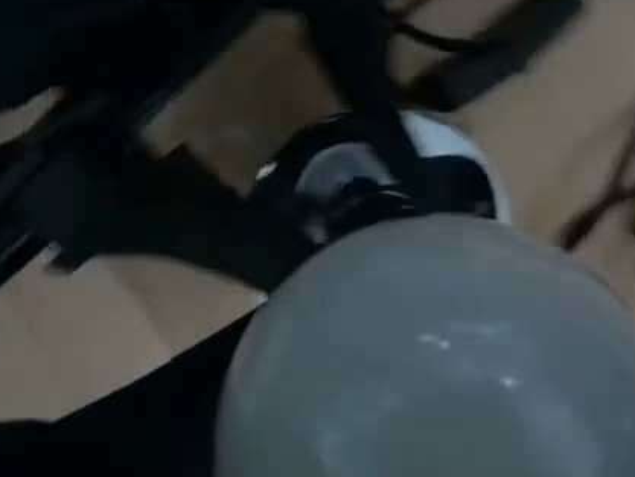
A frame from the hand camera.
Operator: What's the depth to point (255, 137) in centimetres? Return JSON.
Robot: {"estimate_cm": 18.8}
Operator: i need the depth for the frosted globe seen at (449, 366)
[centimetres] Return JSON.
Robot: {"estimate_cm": 5.8}
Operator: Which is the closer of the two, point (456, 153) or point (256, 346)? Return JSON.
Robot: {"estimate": "point (256, 346)"}
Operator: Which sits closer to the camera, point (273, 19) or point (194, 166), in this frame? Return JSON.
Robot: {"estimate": "point (194, 166)"}
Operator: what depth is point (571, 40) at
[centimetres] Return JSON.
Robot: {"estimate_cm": 17.7}
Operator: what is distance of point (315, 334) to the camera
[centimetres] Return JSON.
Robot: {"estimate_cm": 6.2}
